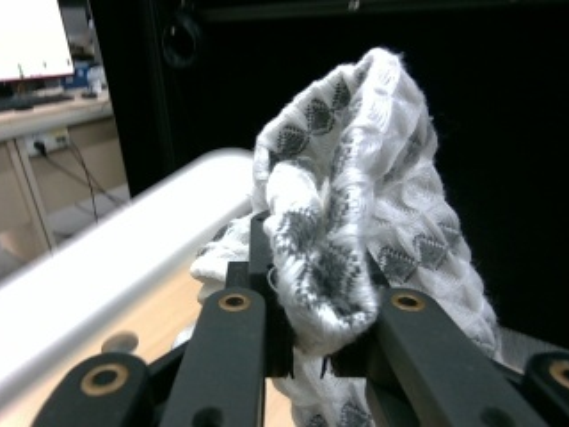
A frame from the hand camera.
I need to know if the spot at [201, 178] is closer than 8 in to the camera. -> Yes
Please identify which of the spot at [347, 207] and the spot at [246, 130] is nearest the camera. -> The spot at [347, 207]
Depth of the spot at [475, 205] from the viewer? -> 41.5 in
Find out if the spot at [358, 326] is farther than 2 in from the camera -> Yes
